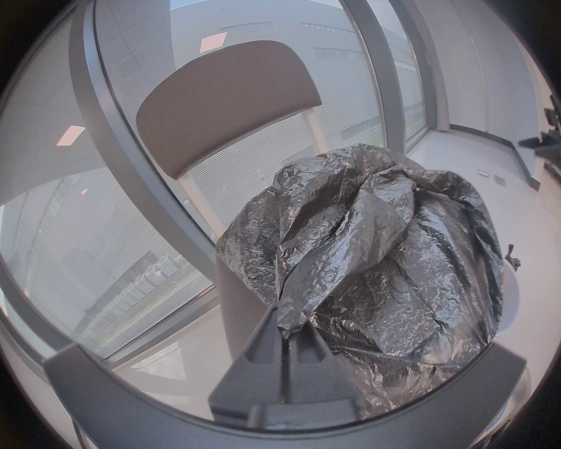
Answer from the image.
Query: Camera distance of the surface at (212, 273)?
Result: Depth: 52.2 centimeters.
